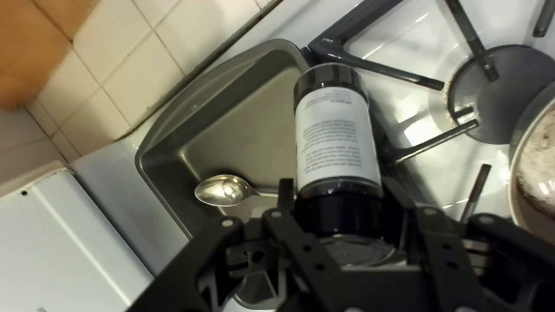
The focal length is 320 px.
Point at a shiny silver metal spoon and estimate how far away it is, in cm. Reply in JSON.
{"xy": [224, 190], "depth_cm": 34.5}
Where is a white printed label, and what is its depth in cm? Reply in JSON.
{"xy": [336, 150], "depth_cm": 15.0}
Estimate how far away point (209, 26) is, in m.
0.318
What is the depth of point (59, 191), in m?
0.312
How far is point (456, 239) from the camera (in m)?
0.101
